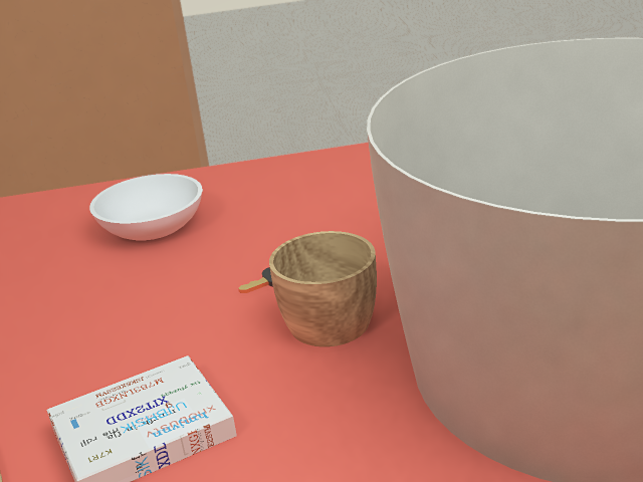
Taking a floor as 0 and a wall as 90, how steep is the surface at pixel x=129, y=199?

~55 degrees.

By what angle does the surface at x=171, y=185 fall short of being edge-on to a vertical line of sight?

~24 degrees.

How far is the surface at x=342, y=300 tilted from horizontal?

~88 degrees.

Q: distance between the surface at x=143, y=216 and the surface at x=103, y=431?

~26 cm.

